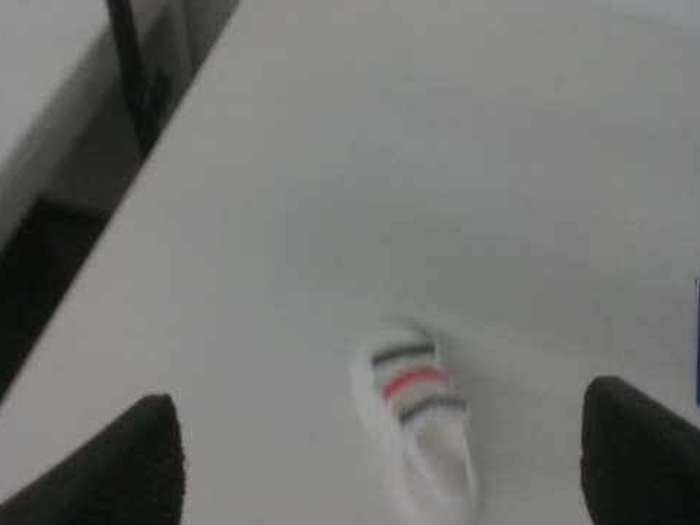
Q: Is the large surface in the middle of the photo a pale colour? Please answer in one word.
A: Yes
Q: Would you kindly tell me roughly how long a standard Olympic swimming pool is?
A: About 50 metres
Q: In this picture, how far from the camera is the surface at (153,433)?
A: approximately 10.5 centimetres
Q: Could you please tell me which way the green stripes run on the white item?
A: The stripes on the white item are dark and red rather than green, and they run across it.
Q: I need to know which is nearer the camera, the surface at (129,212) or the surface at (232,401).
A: the surface at (232,401)
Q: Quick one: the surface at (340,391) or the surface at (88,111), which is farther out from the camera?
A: the surface at (88,111)
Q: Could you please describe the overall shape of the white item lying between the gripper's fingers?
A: It is long and narrow with a rounded end.
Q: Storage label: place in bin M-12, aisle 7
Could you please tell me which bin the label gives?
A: The label gives bin M-12.
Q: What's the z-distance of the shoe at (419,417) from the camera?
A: approximately 34.2 centimetres
